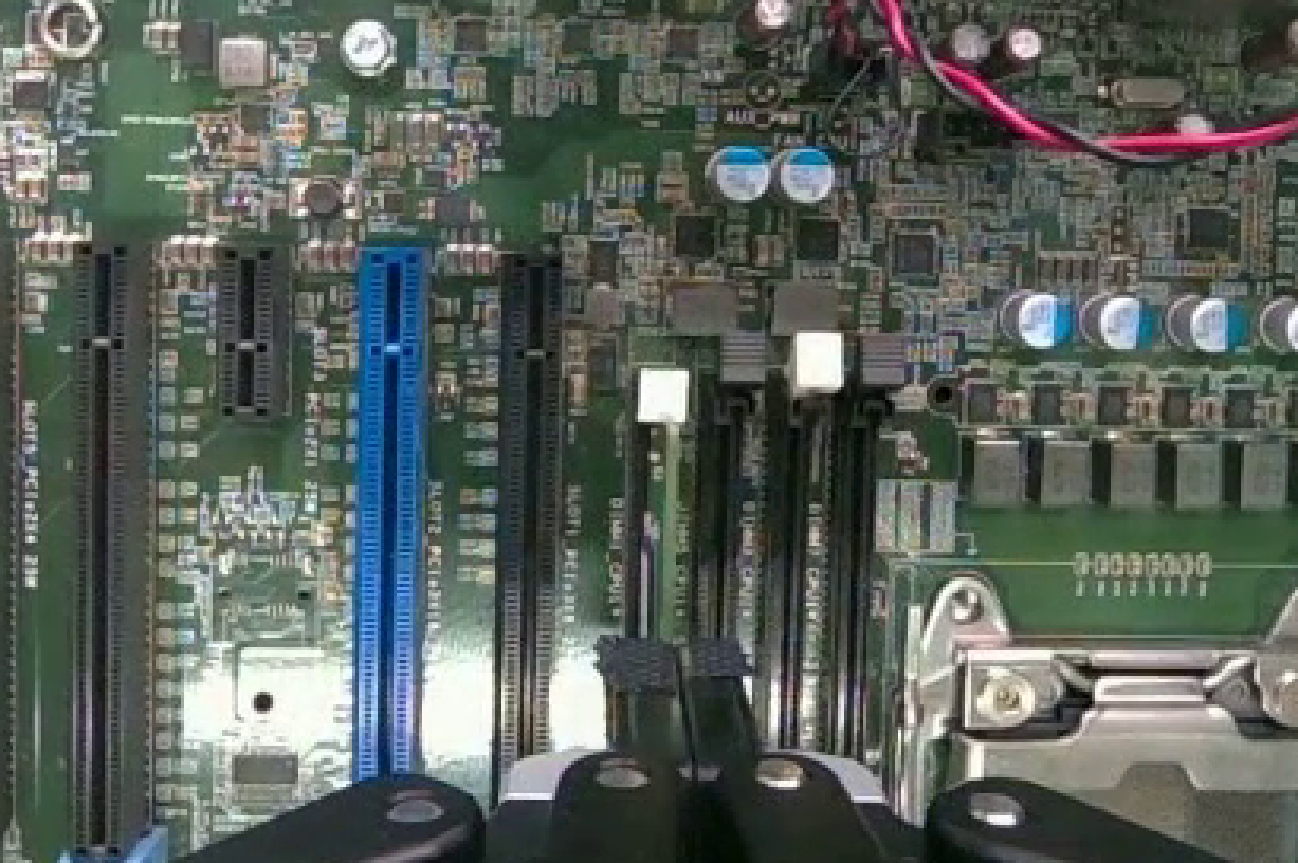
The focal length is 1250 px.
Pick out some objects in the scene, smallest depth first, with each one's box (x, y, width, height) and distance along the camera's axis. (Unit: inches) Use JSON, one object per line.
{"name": "black expansion slot", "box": [216, 247, 76, 172], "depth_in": 7.1}
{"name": "blue expansion slot", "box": [352, 247, 76, 534], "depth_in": 7.1}
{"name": "black RAM slot", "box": [819, 390, 70, 368], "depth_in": 7.1}
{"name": "black RAM slot", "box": [73, 247, 79, 610], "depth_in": 7.2}
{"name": "black RAM slot", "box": [492, 254, 73, 527], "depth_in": 7.2}
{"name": "black RAM slot", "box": [755, 381, 76, 368], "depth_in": 7.3}
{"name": "black RAM slot", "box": [689, 384, 66, 257], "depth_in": 7.4}
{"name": "black RAM slot", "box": [622, 425, 41, 213], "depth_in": 7.5}

